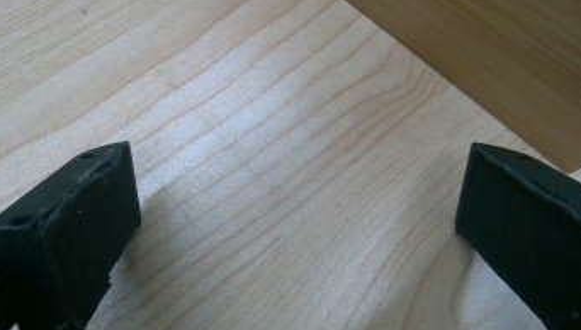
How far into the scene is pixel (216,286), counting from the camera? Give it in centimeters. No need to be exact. roughly 9 centimeters
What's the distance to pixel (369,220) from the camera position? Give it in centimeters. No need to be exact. roughly 10 centimeters
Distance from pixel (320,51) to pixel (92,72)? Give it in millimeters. roughly 73 millimeters
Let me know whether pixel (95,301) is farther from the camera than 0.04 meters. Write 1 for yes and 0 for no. 1
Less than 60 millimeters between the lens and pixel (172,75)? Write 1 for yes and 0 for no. 0
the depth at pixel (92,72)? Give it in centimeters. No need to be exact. roughly 11 centimeters
